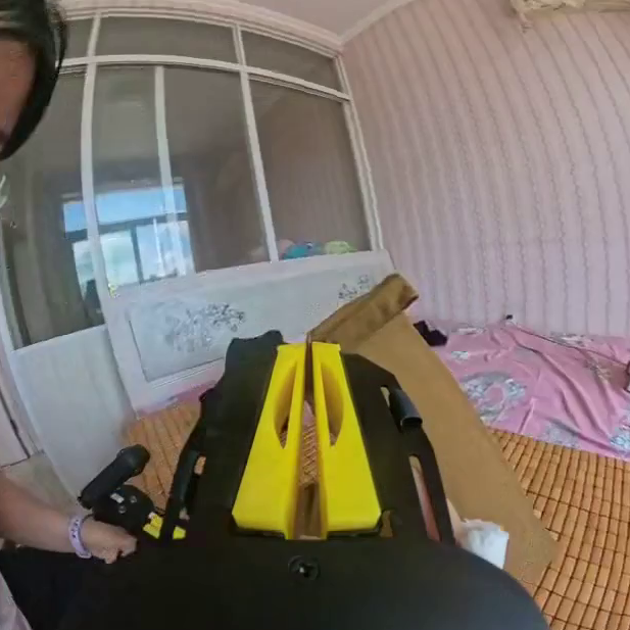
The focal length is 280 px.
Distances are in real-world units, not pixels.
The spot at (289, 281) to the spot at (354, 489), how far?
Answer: Going straight from the spot at (289, 281) to the spot at (354, 489) covers 4.9 feet.
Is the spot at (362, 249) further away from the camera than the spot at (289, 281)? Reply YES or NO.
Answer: YES
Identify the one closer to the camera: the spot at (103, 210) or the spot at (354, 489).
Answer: Looking at the spot at (103, 210) and the spot at (354, 489), the camera sits closer to the spot at (354, 489).
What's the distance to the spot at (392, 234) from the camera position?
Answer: The spot at (392, 234) appears at a camera distance of 6.7 feet.
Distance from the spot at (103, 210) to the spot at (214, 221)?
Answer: In the real scene, the spot at (214, 221) and the spot at (103, 210) are separated by 1.8 feet, point to point.
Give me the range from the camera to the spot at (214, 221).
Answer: In camera coordinates, the spot at (214, 221) has a depth of 4.6 feet.
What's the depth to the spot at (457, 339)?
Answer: The camera sees the spot at (457, 339) at a depth of 4.6 feet.
